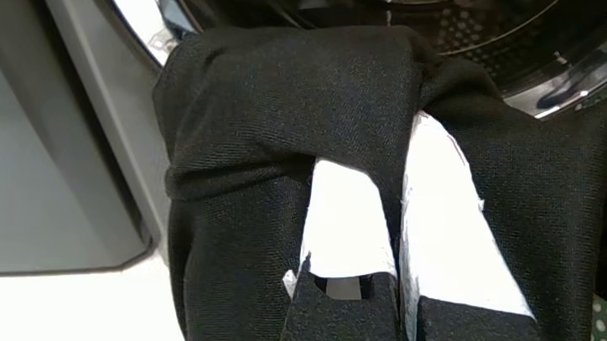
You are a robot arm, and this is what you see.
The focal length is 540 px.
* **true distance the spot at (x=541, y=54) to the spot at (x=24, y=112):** 20.8 inches
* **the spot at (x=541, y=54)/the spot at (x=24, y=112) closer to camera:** the spot at (x=541, y=54)
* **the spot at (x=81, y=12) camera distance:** 18.9 inches
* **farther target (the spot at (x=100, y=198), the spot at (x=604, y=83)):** the spot at (x=100, y=198)
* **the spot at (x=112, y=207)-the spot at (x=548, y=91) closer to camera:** the spot at (x=548, y=91)
